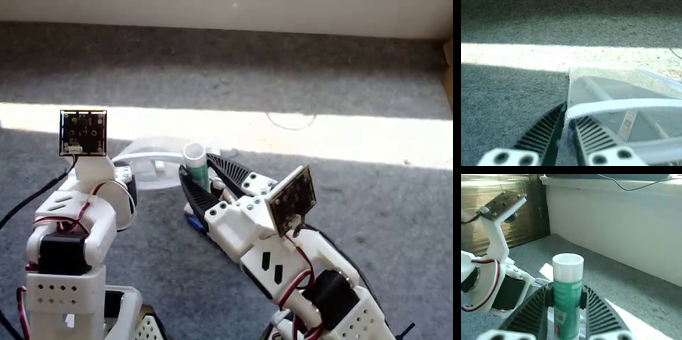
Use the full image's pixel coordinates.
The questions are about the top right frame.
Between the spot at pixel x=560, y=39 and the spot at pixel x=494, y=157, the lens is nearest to the spot at pixel x=494, y=157.
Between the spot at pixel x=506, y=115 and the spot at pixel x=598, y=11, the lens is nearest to the spot at pixel x=506, y=115.
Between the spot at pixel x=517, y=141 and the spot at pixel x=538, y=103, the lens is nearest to the spot at pixel x=517, y=141.
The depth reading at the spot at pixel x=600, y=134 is 3.8 inches.
